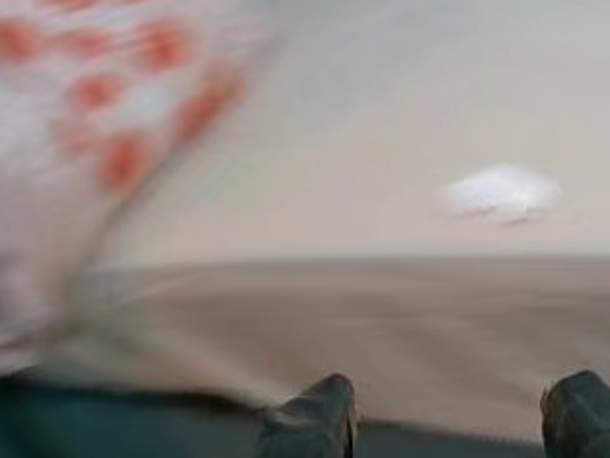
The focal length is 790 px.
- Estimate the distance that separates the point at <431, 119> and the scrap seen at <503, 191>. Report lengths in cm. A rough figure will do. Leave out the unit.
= 17
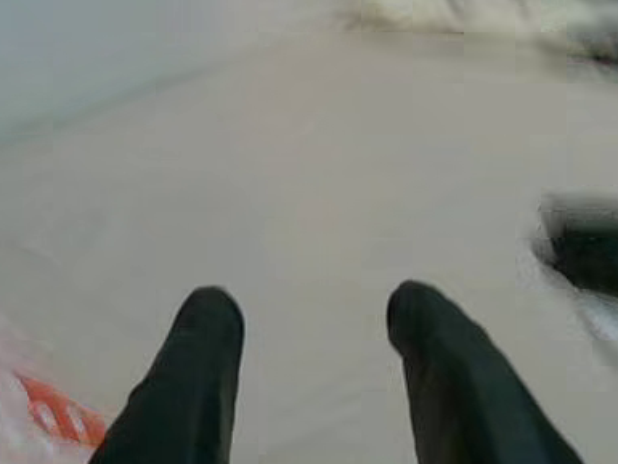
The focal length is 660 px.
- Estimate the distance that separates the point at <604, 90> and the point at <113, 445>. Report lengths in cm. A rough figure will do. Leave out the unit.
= 112
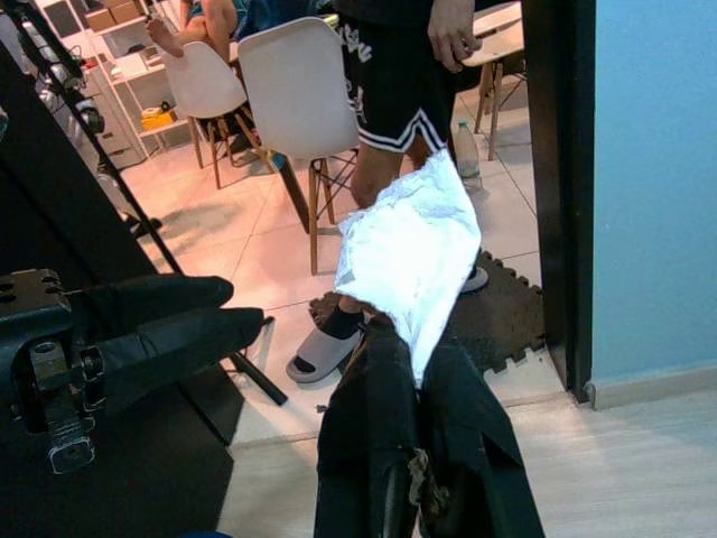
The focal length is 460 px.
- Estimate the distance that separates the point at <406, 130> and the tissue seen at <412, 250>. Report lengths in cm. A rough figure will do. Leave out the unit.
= 75
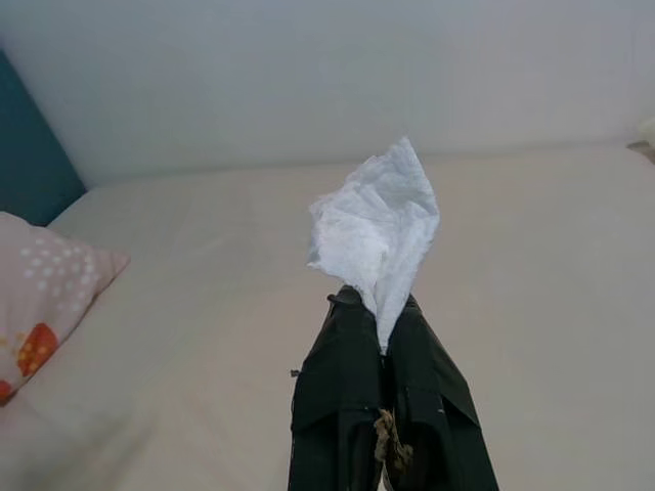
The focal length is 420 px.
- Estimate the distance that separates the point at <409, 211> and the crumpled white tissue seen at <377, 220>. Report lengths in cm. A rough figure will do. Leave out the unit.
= 1
